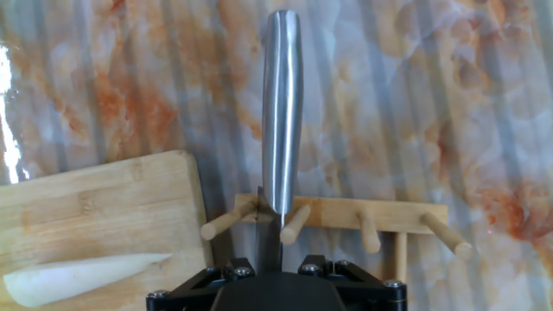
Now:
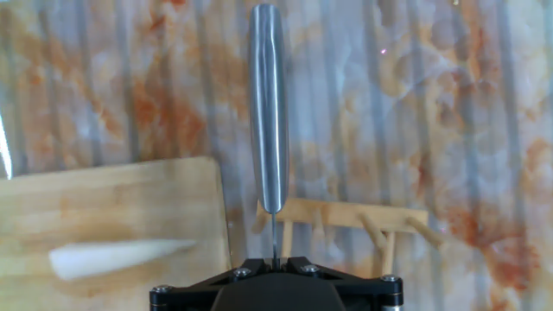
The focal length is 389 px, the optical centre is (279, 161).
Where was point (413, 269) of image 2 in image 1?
[444, 274]
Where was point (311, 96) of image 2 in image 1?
hidden
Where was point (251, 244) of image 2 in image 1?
[239, 249]
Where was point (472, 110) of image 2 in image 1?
[500, 63]
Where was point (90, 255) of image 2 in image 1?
[49, 273]
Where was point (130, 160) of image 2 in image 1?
[97, 162]
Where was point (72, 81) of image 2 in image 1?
[31, 79]
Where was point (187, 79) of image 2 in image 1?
[153, 63]
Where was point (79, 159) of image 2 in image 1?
[44, 166]
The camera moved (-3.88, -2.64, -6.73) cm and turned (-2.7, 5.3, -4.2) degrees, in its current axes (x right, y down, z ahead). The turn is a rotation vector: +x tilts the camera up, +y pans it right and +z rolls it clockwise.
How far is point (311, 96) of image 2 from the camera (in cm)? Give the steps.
In image 1: hidden, so can't triangulate
Estimated depth ≈ 37.2 cm
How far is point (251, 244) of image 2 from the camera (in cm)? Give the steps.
In image 1: (239, 249)
Lens distortion: small
Corrected for the turn = (239, 249) rotated by (2.7, -5.3, 4.2) degrees = (197, 227)
Parallax in x = 197 − 251 = -54 px
Pixels from centre = 197 − 279 = -82 px
Depth = (focal length × move right − pixels from centre × move ahead) / parallax = (389 × (-3.88) − (-82) × (-6.73)) / (-54) = (-1509.32 − 551.86) / (-54) = -2061.18 / (-54) = 38.2 cm
